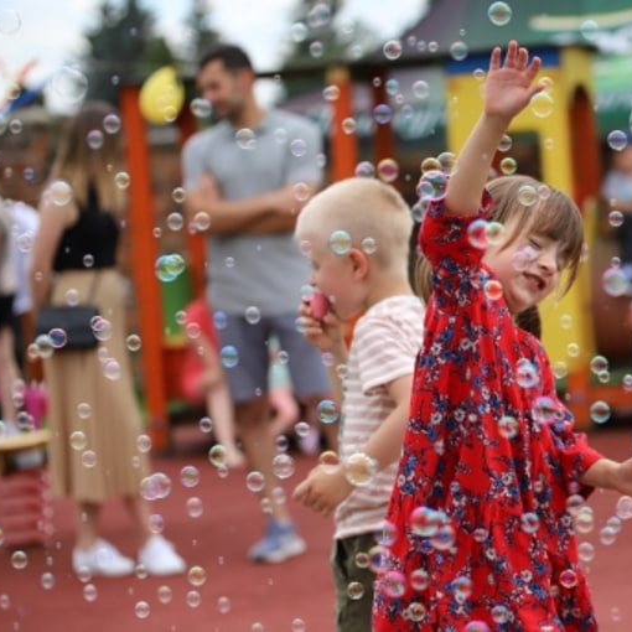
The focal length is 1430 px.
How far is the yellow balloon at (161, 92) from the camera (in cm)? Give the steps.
Edge pixels: (162, 67), (162, 124)
Physical size ≈ 35.0 cm
Size in the image = 124 − 67 = 57 px
Depth = focal length × physical size ÷ size in the image = 1430 × 35.0 ÷ 57 = 878.1 cm
